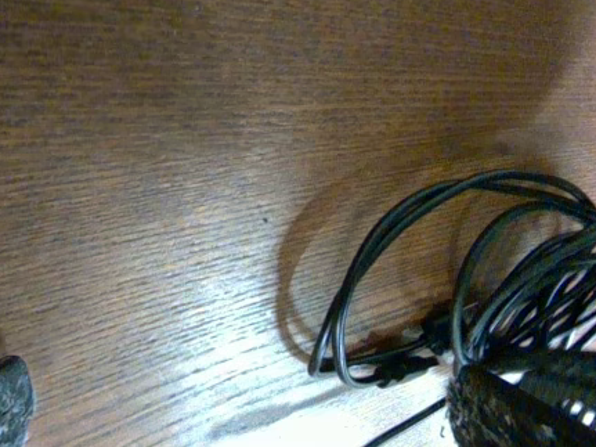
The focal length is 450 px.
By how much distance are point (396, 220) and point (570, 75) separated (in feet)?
0.307

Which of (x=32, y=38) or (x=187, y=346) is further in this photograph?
(x=187, y=346)

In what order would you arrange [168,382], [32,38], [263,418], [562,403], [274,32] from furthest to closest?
[562,403], [263,418], [168,382], [274,32], [32,38]

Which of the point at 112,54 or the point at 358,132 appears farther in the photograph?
the point at 358,132

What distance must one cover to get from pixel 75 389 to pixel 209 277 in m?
0.043

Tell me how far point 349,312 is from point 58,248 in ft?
0.322

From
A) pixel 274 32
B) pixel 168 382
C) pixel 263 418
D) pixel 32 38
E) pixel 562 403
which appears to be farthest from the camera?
pixel 562 403

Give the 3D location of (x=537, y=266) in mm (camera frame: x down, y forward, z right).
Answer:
(17, 189, 94)

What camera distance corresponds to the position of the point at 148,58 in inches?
3.43

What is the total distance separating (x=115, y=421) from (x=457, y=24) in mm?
147

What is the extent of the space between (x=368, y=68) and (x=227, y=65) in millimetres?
42

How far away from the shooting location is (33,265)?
8.9 centimetres

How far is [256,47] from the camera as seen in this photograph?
100mm

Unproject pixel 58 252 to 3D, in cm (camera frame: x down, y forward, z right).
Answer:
(0.6, 9.1, -5.1)

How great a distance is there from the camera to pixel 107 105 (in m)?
0.086

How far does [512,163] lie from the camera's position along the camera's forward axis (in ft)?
0.587

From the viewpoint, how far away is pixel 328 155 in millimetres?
124

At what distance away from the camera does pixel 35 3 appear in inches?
2.86

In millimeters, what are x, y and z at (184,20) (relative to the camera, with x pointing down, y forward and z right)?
(-41, 88, -23)

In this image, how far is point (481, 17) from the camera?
0.139 meters

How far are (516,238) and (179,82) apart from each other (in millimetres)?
167

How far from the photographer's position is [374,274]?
0.513 ft

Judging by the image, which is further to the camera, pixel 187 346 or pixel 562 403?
pixel 562 403
